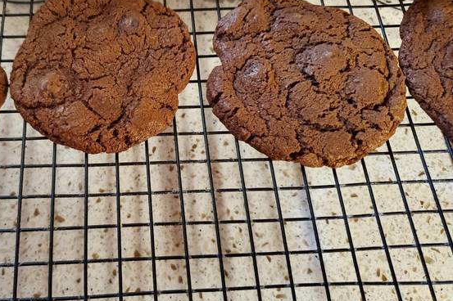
In this photo, does the brownie cookie seen at (304,82) lie less than 20cm from the point the shot was taken from? Reply YES or NO.
NO
Compute the depth of the point at (77,141) in camera coordinates. Report lengths in cm. Just the number.
35.1
Distance from the brownie cookie seen at (304,82) to the point at (77,141)? Report lengths in cm. Just the number.
10.5
